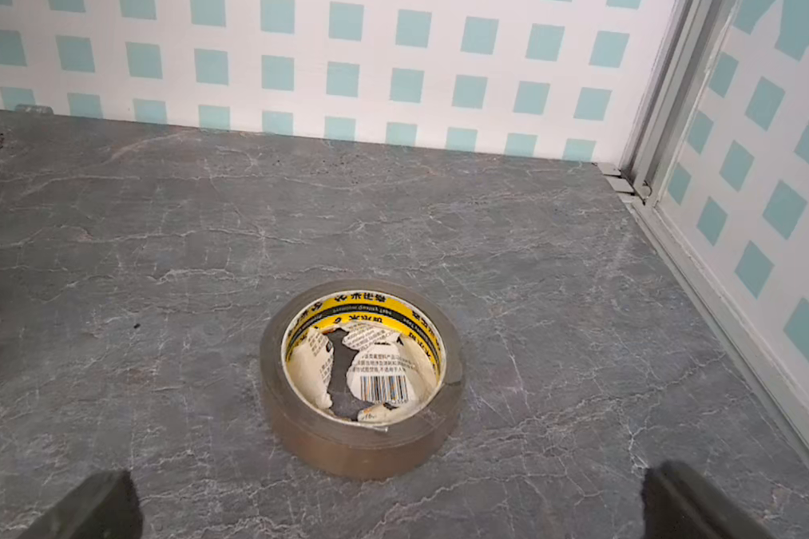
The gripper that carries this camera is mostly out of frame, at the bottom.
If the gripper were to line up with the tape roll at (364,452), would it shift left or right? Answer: left
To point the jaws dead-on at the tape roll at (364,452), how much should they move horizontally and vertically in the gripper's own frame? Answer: 11 mm left, 98 mm down
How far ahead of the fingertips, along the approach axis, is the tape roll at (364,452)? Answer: about 95 mm
